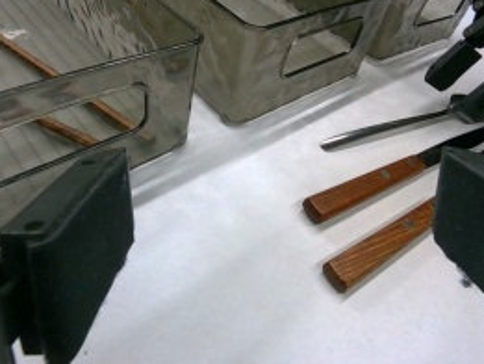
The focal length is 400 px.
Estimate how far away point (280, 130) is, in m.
0.279
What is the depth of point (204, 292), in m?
0.186
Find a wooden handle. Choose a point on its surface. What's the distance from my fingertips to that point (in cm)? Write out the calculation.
Where the fingertips would meet: at (288, 164), depth ≈ 11.2 cm
Wooden handle: at (345, 270), depth ≈ 19.9 cm
Forward = object depth - fingertip depth = 19.9 - 11.2 = 8.7 cm
Right of the fingertips ≈ 3.7 cm
Down from the fingertips ≈ 5.8 cm
Distance = √(forward² + right² + down²) = √(8.7² + 3.7² + 5.8²) = 11.1 cm
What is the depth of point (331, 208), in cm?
22.5
